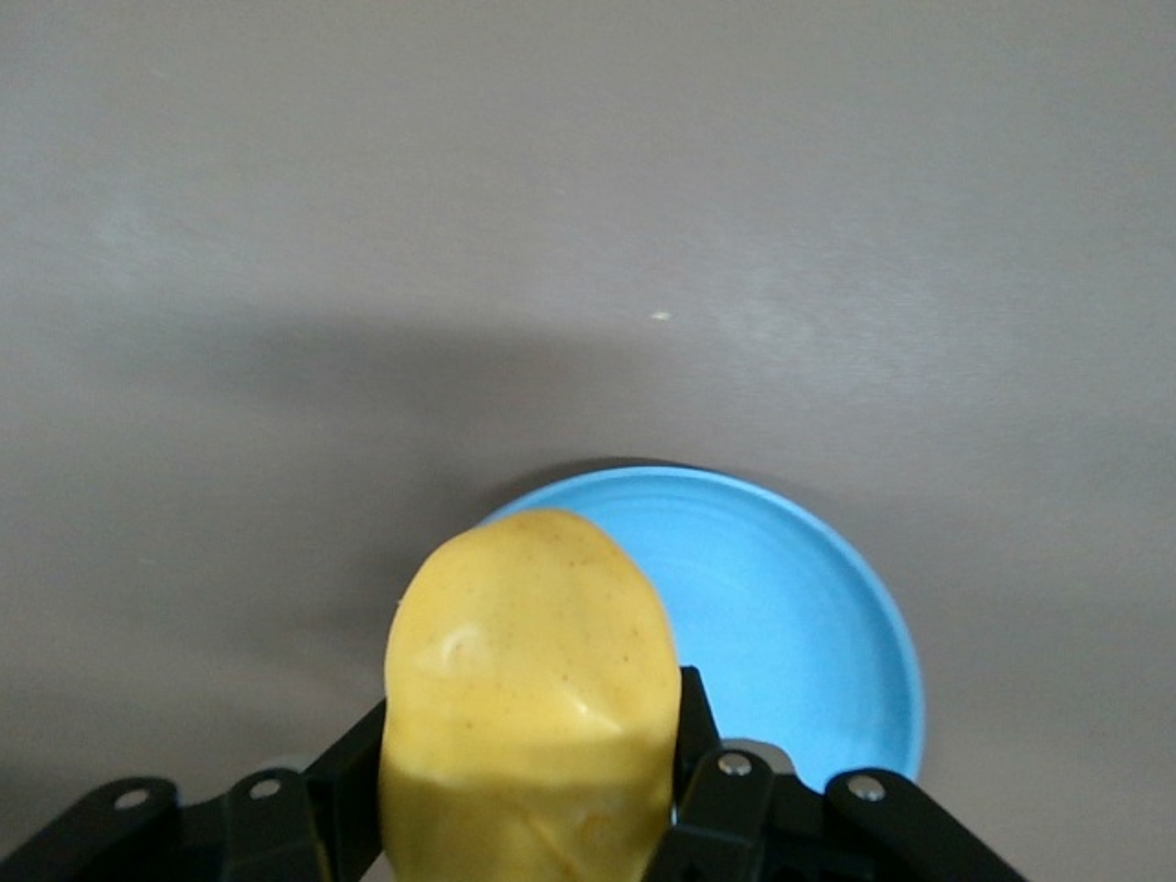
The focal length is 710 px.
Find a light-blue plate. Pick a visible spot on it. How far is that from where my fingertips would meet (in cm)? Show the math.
Where the fingertips would meet: pixel (545, 702), depth ≈ 16.4 cm
Light-blue plate: pixel (791, 625), depth ≈ 26.6 cm
Ahead = object depth − fingertip depth = 26.6 − 16.4 = 10.2 cm
Right of the fingertips ≈ 8.5 cm
Down from the fingertips ≈ 0.8 cm
Total distance = √(ahead² + right² + down²) = √(10.2² + 8.5² + 0.8²) = 13.3 cm
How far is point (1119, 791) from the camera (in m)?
0.28
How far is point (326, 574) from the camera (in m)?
0.28
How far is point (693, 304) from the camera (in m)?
0.26
